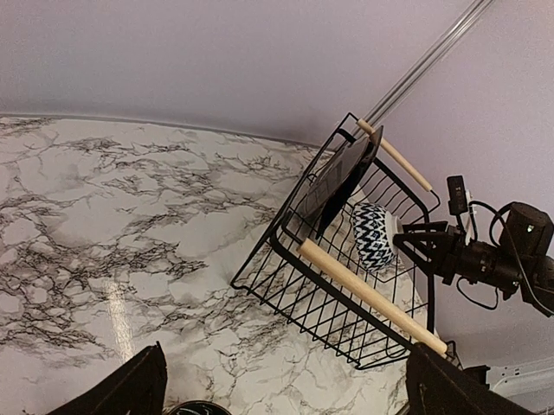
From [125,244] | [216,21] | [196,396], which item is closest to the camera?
[196,396]

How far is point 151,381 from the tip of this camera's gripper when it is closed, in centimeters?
4.7

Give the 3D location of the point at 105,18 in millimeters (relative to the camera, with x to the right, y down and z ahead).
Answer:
(-286, -314, 338)

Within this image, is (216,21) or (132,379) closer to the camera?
(132,379)

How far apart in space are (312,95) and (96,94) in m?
0.501

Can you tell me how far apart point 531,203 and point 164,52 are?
0.860 metres

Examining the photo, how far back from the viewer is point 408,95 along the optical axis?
77.8 centimetres

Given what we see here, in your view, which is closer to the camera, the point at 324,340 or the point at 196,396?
the point at 196,396

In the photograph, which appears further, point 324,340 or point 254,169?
point 254,169

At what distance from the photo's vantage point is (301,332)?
45.8 cm

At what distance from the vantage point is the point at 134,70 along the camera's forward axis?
1.465ft

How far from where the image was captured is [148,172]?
475 mm

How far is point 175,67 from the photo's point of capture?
0.481 m

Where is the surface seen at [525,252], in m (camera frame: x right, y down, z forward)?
(0.323, 0.052, 0.295)

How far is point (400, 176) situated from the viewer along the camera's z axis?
0.800m

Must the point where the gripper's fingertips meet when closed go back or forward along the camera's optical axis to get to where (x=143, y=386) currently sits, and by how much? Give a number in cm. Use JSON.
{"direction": "back", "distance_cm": 1.8}

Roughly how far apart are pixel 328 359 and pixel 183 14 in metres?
0.641

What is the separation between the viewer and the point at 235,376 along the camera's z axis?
35.7 centimetres

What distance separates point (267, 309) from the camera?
0.454 metres

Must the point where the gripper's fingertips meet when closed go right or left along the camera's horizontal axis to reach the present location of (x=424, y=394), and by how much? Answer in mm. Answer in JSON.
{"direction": "right", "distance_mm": 46}

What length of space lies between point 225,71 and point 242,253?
0.365 m

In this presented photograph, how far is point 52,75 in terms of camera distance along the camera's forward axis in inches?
14.34

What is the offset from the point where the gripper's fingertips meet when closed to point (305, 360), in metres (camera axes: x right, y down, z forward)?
(0.036, 0.183, 0.337)

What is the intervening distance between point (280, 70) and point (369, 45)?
0.237 metres

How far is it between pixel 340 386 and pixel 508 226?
36.4 centimetres

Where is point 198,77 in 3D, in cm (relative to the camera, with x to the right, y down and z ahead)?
(-16.8, -27.2, 52.6)

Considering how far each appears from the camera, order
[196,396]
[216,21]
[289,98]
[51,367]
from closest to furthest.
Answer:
1. [51,367]
2. [196,396]
3. [216,21]
4. [289,98]
